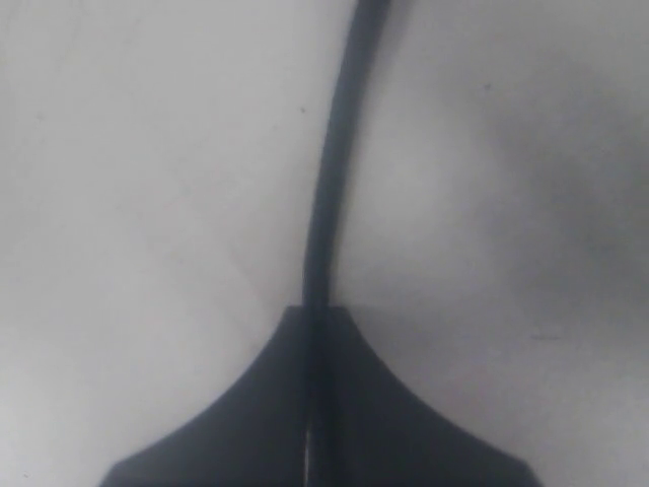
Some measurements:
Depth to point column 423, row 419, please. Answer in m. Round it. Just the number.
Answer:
0.07
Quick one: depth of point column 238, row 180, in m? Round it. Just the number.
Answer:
0.11
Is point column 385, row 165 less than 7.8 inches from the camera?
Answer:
Yep.
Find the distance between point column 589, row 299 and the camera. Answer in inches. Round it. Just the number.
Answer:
4
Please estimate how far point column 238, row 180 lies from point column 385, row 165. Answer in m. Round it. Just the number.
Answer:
0.03
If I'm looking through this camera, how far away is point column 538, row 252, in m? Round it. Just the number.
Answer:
0.10
